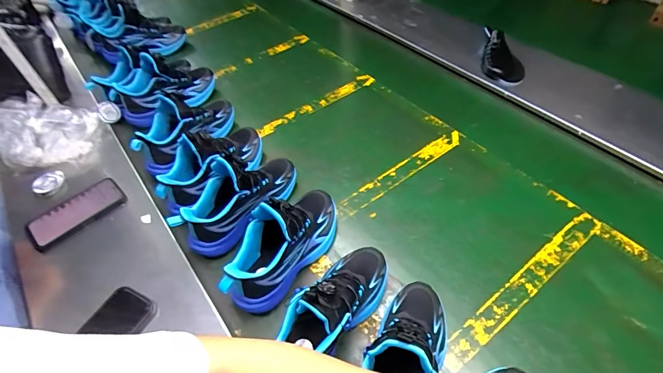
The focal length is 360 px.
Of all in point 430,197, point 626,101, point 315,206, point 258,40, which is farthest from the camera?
point 258,40

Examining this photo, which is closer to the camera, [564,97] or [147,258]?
[147,258]

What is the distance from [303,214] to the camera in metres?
0.610

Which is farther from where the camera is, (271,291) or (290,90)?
(290,90)

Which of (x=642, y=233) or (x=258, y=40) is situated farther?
(x=258, y=40)

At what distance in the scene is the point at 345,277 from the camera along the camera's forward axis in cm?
52.6

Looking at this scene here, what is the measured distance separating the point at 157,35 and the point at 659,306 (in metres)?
1.278

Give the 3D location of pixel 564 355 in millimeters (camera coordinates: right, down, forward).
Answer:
(324, 235, 504)

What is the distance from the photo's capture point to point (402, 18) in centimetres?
112.5

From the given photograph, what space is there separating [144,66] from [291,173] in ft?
1.461

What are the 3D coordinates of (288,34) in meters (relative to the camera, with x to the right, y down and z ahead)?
(-0.135, -0.477, 1.137)

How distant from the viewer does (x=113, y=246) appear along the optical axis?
659mm

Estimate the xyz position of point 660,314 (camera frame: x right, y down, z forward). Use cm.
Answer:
(48.7, 19.0, 53.6)

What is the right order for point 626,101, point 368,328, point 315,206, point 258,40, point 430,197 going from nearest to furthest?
point 368,328 → point 315,206 → point 430,197 → point 626,101 → point 258,40

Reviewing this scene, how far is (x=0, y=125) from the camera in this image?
79.2 cm

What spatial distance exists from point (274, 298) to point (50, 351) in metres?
0.357

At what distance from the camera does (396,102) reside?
89.0 cm

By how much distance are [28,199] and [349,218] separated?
64.0 cm

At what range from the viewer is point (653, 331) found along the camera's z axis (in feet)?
1.711

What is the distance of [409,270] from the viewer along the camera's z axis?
59.8cm

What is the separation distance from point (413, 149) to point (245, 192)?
37.3 cm

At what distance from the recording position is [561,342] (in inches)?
20.27

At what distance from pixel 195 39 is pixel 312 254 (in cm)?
91.9
